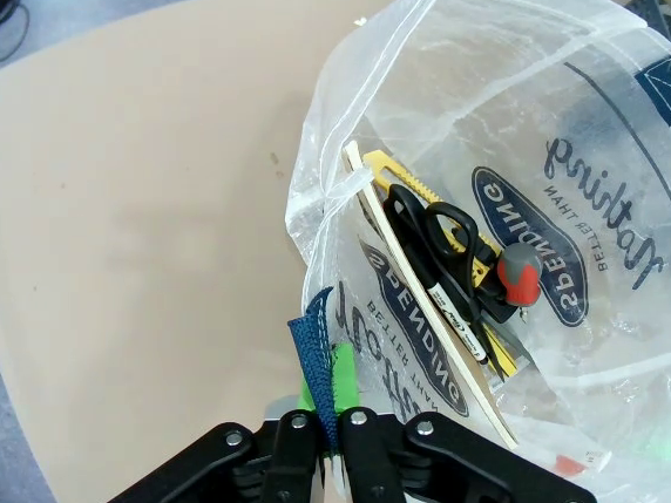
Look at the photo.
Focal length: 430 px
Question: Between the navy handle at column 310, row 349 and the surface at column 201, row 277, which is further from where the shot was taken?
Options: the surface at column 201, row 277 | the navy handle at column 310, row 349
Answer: the surface at column 201, row 277

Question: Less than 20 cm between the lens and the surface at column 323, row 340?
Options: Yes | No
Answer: Yes

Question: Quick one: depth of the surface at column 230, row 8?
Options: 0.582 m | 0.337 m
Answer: 0.337 m

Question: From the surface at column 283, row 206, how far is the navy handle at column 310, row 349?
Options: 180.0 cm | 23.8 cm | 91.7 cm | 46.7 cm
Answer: 23.8 cm

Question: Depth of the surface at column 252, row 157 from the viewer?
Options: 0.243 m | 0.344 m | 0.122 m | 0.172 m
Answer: 0.344 m

